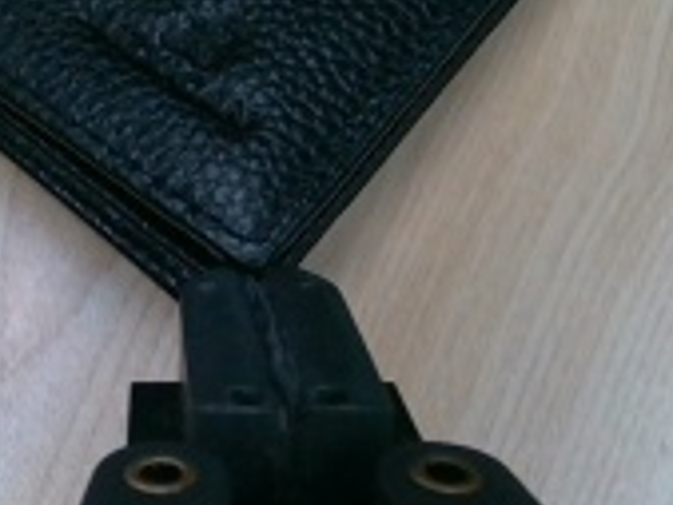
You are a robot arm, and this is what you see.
camera-to-pixel column 125, row 228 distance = 0.118 m.
viewer distance to pixel column 471, row 165 = 0.143 m.
pixel column 396, row 145 distance to camera = 0.132 m.
pixel column 499, row 395 depth estimate = 0.132 m.
range to pixel column 559, row 336 = 0.137 m.
distance pixel column 125, row 228 to pixel column 459, row 332 = 0.052 m.
real distance pixel column 499, row 395 to pixel column 396, row 145 = 0.040 m.
